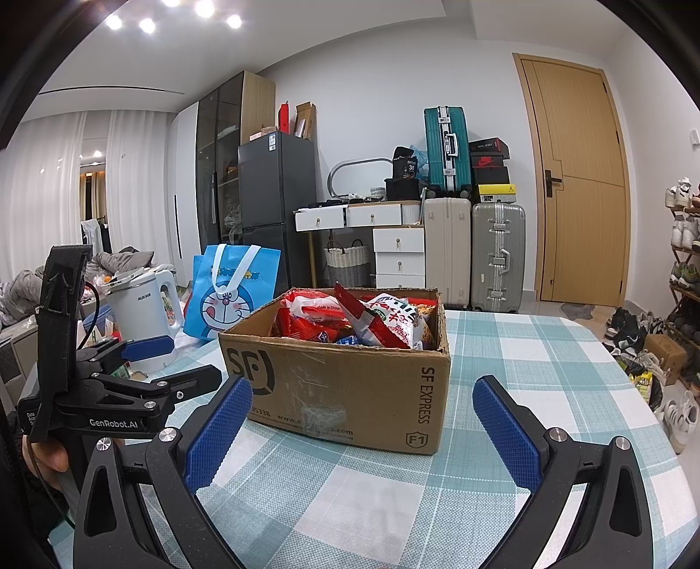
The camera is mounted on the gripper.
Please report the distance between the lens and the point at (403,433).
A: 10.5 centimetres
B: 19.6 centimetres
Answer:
B
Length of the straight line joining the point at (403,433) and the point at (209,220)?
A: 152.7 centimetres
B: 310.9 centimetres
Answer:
B
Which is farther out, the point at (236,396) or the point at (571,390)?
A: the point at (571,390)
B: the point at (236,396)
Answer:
A
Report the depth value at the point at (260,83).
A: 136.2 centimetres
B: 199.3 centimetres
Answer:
B
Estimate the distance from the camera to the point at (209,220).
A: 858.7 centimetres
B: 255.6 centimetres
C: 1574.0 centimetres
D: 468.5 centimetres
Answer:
B
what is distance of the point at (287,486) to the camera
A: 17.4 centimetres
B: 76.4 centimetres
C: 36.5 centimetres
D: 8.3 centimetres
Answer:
A
